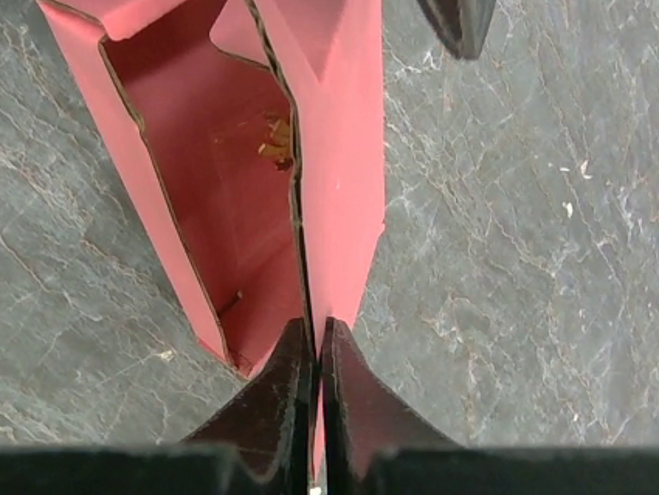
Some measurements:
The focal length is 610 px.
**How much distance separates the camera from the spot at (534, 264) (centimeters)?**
32.5 centimeters

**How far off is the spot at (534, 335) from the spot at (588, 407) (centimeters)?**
8.2 centimeters

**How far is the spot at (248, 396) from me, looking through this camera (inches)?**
3.8 inches

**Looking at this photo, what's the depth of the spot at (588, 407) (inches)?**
14.8 inches

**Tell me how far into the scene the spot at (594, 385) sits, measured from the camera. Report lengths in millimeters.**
376 millimeters

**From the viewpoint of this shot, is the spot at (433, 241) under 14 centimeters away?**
no

